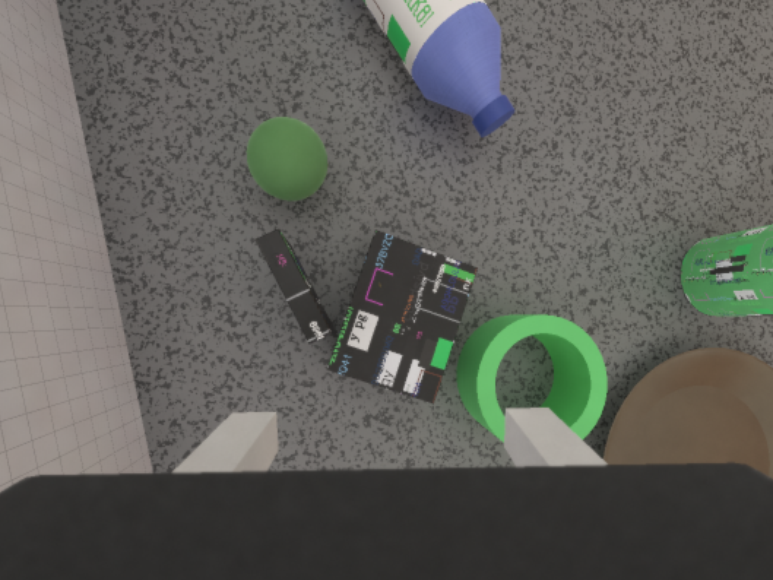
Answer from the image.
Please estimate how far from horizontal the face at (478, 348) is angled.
89 degrees
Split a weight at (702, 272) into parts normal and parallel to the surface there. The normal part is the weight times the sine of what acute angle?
0 degrees
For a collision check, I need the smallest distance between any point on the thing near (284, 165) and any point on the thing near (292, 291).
3 cm
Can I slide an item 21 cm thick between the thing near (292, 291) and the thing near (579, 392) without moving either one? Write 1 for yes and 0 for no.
0
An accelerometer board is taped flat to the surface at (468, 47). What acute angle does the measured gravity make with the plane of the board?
55 degrees
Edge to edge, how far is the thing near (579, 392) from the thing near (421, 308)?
2 cm
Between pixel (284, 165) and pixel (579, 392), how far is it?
27 cm
